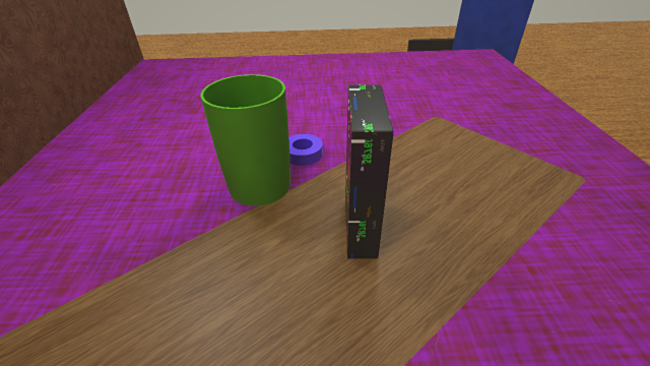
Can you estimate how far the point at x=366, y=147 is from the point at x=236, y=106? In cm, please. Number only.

23.3

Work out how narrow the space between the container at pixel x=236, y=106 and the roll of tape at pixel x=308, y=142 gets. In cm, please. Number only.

2.2

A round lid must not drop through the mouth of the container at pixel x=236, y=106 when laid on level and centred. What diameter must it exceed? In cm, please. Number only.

9.1

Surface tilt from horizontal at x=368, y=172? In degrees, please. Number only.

90

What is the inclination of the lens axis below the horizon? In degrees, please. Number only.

38

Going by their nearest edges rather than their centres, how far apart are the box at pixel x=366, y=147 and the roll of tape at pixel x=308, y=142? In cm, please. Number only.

10.0

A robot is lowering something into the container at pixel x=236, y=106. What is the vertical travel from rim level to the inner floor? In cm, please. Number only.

13.7

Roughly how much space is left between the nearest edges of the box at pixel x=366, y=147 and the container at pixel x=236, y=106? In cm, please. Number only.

7.6

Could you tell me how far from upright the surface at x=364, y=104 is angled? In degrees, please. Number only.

90

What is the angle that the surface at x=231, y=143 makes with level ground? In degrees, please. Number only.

89

